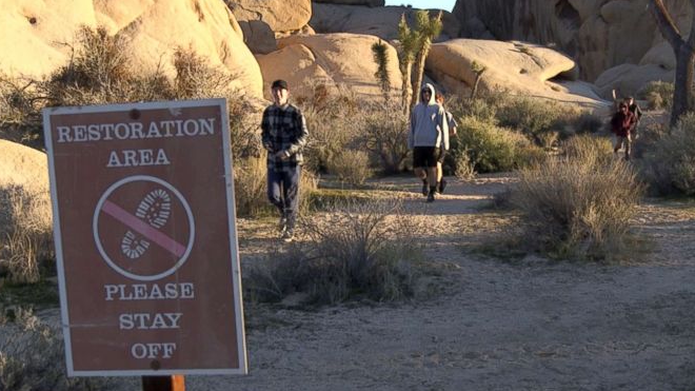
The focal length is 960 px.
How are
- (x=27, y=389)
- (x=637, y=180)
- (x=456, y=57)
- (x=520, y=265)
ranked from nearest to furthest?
(x=27, y=389) < (x=520, y=265) < (x=637, y=180) < (x=456, y=57)

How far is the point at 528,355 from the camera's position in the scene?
6671 mm

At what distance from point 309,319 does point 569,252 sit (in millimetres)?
3262

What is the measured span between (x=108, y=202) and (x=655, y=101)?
1360 inches

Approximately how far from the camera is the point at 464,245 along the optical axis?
1075 cm

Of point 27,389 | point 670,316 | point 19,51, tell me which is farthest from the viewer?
point 19,51

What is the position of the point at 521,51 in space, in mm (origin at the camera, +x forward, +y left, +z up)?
(41073, -7417, 6134)

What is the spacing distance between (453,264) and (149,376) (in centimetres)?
737

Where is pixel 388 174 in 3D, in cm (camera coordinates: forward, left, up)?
(1902, -80, 42)

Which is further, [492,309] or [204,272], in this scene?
[492,309]

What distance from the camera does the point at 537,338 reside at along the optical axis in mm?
7119

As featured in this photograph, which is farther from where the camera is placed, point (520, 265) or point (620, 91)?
point (620, 91)

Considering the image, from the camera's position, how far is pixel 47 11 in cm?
2036

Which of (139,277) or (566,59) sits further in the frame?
(566,59)

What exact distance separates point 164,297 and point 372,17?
47.9m

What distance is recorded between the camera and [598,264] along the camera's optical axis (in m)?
9.50

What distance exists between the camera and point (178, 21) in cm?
2493

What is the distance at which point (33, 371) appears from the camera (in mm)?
5147

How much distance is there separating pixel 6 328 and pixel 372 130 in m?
13.0

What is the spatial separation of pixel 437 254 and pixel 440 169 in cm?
431

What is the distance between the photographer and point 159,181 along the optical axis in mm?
2465

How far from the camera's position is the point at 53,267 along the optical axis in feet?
31.4

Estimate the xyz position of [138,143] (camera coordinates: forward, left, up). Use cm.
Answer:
(247, 54, 13)
